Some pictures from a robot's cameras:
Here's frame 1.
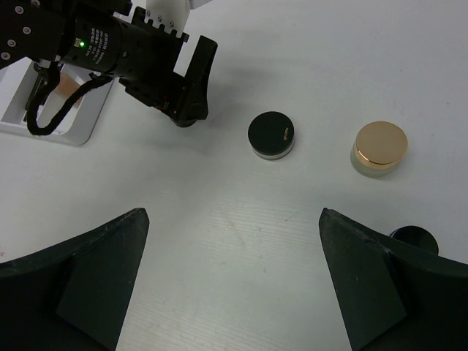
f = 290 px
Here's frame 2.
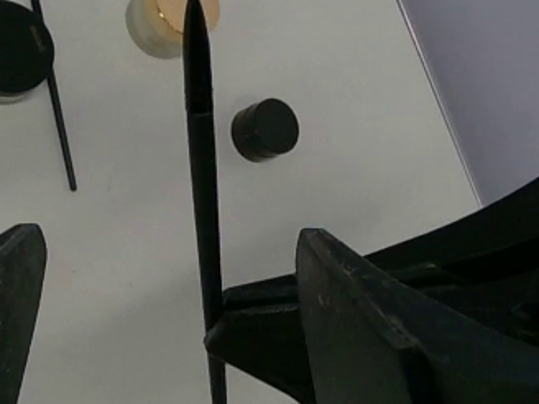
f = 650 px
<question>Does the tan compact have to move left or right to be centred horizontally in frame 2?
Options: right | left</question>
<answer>right</answer>
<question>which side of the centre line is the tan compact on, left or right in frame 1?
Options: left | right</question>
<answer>right</answer>
